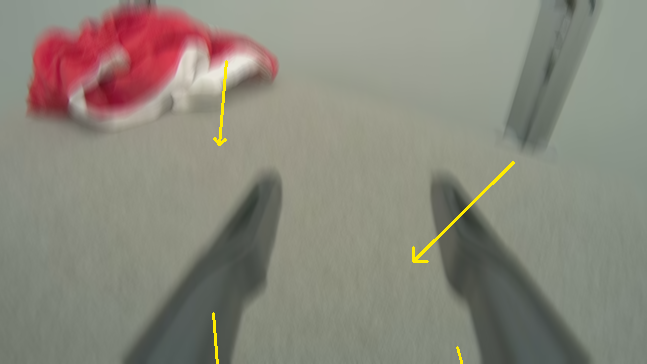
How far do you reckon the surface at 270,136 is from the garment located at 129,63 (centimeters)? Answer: 17.8cm.
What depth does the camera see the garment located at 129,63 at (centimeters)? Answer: 39.8cm.
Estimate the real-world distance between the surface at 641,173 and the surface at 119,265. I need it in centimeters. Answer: 70.3cm.
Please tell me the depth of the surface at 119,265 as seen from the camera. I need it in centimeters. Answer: 24.8cm.
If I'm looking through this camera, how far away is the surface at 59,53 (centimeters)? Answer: 36.2cm.
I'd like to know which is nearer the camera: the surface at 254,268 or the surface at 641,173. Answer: The surface at 254,268.
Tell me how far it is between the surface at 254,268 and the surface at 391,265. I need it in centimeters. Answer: 16.7cm.
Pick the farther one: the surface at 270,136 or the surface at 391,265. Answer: The surface at 270,136.
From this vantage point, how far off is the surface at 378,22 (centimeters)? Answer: 69.1cm.
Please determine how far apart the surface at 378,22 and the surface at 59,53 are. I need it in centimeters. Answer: 51.7cm.
